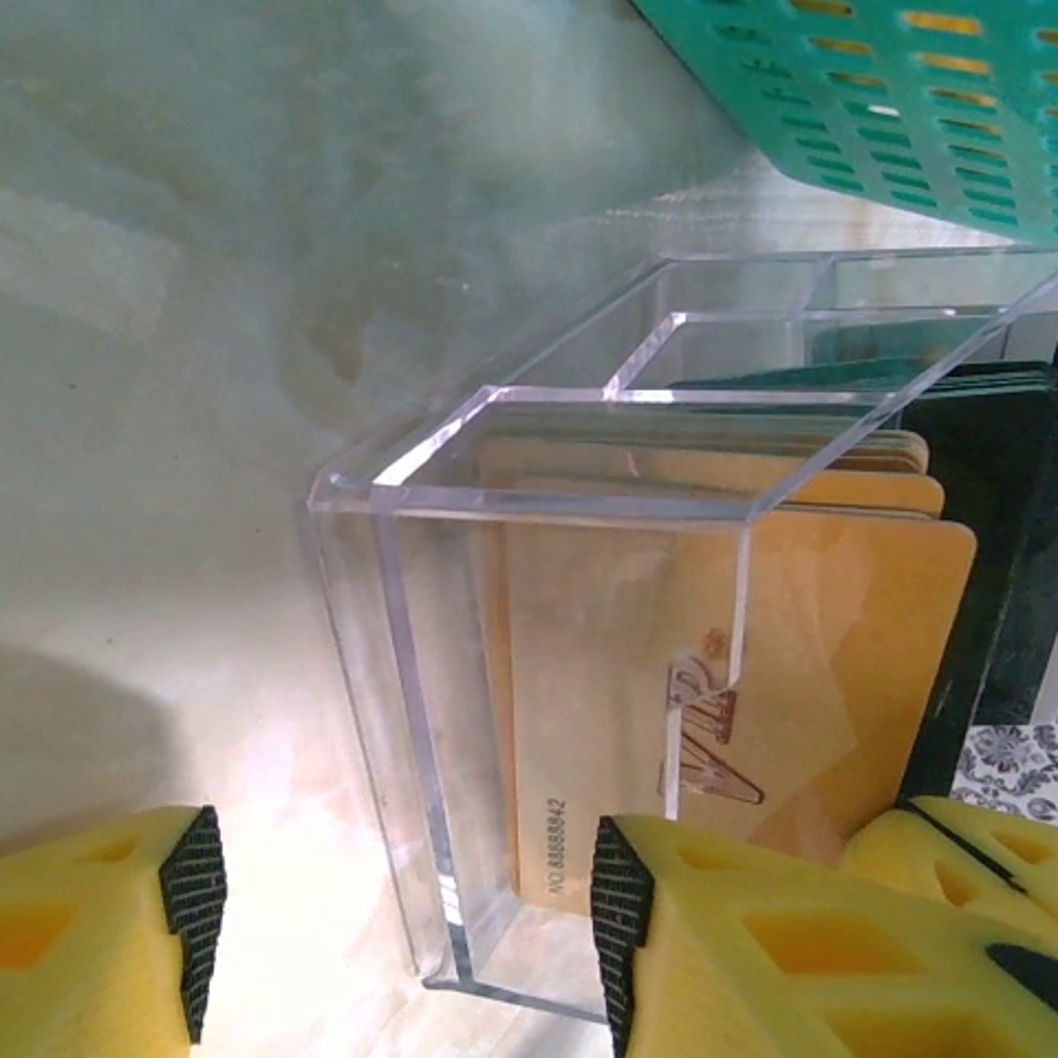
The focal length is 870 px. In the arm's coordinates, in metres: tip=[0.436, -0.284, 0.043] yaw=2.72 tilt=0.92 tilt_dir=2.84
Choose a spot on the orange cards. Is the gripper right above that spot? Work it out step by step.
Orange cards: pixel (746, 662)
Going straight down, the gripper lands at: (251, 768)
Error right in the picture ≈ 0.044 m
Error up in the picture ≈ 0.011 m
Picture right, in the arm's axes = (cos(yaw), sin(yaw)) = (cos(2.72), sin(2.72)) = (-0.912, 0.409)
Picture up, in the arm's axes = (-sin(yaw), cos(yaw)) = (-0.409, -0.912)
Move = error right · picture right + error up · picture up = 0.044 · (-0.912, 0.409) + 0.011 · (-0.409, -0.912) = (-0.045, 0.008) m
Target = tip + move = (0.436, -0.284) + (-0.045, 0.008) = (0.391, -0.276) m
Distance to move = √((-0.045)² + 0.008²) = 0.046 m
Lined up (within 0.02 m)? 0.046 ≥ 0.02, so no
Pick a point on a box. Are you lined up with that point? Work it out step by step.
Box: pixel (395, 662)
Going straight down, the gripper lands at: (251, 768)
Error right in the picture ≈ 0.027 m
Error up in the picture ≈ 0.003 m
Picture right, in the arm's axes = (cos(yaw), sin(yaw)) = (cos(2.72), sin(2.72)) = (-0.912, 0.409)
Picture up, in the arm's axes = (-sin(yaw), cos(yaw)) = (-0.409, -0.912)
Move = error right · picture right + error up · picture up = 0.027 · (-0.912, 0.409) + 0.003 · (-0.409, -0.912) = (-0.026, 0.008) m
Target = tip + move = (0.436, -0.284) + (-0.026, 0.008) = (0.410, -0.276) m
Distance to move = √((-0.026)² + 0.008²) = 0.027 m
Lined up (within 0.02 m)? 0.027 ≥ 0.02, so no
